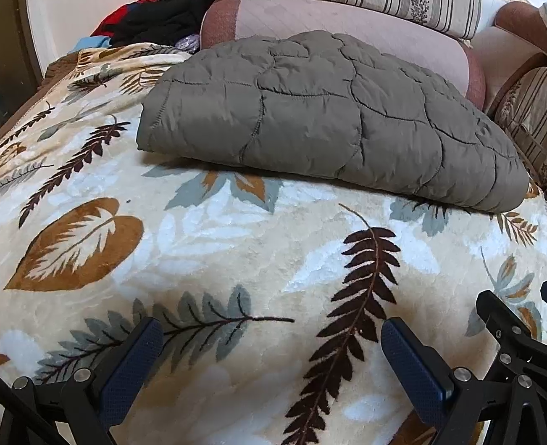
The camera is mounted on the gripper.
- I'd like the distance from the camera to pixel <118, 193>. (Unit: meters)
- 0.250 meters.
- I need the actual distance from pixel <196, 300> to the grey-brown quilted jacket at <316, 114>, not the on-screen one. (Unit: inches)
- 7.5 inches.
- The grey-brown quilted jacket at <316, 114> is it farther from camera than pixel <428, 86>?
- No.
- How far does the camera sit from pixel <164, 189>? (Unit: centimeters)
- 26.0 centimeters.
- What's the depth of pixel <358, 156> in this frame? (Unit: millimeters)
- 236 millimeters.
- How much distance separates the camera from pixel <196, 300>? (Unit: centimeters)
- 18.2 centimeters.
